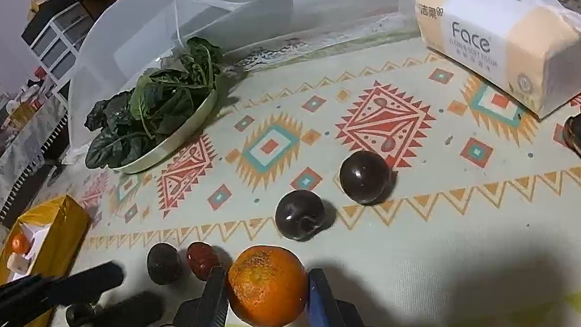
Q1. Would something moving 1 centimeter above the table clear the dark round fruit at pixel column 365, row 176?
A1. no

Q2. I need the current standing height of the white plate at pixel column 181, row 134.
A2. ~1.8 centimeters

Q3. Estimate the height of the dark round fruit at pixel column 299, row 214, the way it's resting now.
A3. ~2.3 centimeters

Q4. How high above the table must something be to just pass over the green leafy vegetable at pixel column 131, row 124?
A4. ~7.1 centimeters

